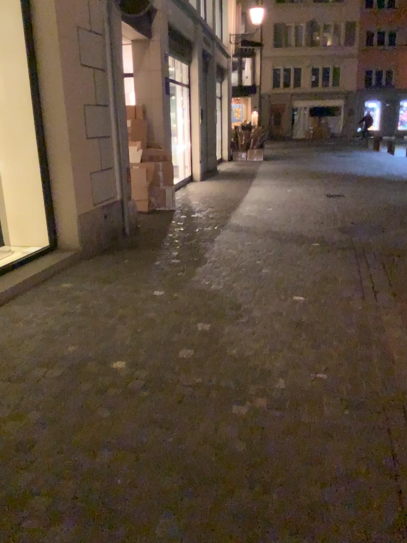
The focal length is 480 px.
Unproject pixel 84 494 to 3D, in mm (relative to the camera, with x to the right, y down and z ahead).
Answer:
(-460, 857, 1882)

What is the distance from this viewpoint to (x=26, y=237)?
4886 mm

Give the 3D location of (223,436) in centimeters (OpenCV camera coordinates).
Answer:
(9, 76, 224)

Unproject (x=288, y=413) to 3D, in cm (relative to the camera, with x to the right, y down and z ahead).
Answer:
(42, 71, 241)

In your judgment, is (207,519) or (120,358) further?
(120,358)

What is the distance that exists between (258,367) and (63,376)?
3.68 ft

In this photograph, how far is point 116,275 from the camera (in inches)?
178

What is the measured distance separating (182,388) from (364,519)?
1.15 metres

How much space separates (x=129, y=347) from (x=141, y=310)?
63 cm

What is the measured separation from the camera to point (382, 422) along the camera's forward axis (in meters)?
2.35

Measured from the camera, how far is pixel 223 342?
3.19 m

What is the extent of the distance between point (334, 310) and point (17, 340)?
2294 mm

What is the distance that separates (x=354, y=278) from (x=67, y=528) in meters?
3.45

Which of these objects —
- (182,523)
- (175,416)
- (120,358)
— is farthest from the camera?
(120,358)

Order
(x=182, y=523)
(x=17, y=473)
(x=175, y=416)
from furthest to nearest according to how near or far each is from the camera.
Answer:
(x=175, y=416), (x=17, y=473), (x=182, y=523)

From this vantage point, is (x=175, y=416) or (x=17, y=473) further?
(x=175, y=416)

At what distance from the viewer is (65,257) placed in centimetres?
493

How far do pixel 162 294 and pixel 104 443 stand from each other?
6.42ft

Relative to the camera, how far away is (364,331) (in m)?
3.36

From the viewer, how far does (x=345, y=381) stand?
271cm

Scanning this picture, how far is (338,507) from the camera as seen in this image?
1.83 m

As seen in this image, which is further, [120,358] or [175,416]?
[120,358]

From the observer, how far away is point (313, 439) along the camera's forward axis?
2220 millimetres
